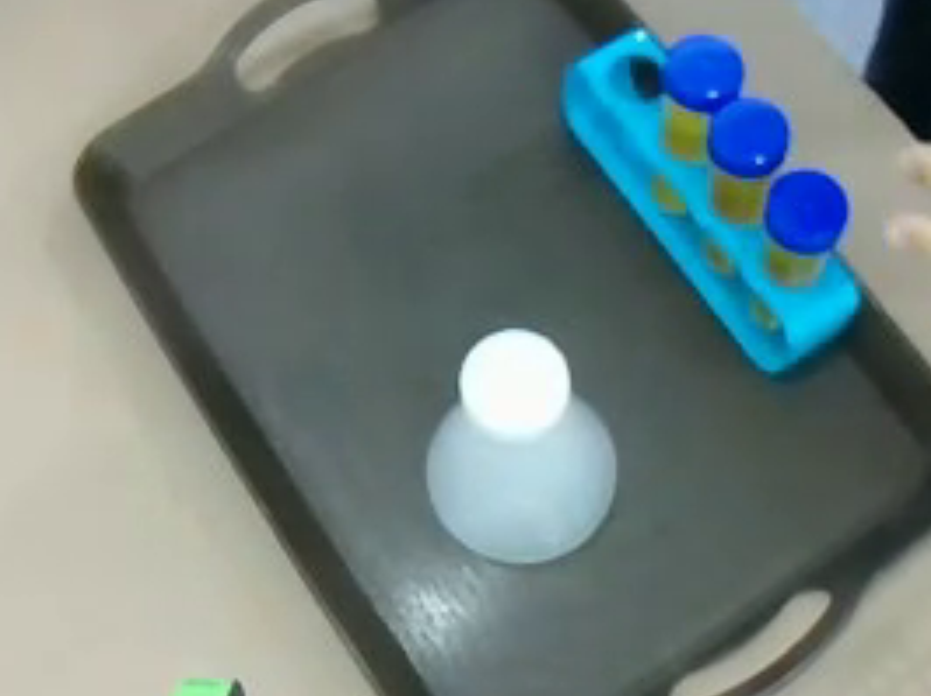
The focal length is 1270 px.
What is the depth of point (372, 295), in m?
0.602
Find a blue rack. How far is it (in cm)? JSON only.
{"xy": [712, 218], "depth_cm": 55.9}
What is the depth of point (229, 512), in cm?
56.9
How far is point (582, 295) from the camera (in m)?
0.603
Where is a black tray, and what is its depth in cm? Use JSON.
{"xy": [299, 246], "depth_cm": 61.1}
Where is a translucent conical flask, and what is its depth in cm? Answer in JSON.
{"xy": [519, 452], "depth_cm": 48.2}
